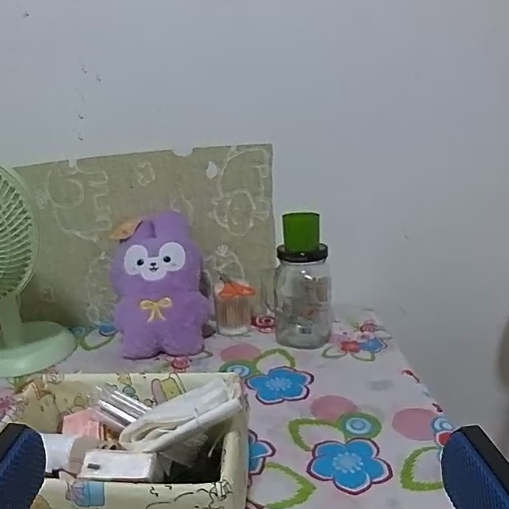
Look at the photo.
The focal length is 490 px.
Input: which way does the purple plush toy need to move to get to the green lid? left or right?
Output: right
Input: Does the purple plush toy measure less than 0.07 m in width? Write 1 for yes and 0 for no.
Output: 0
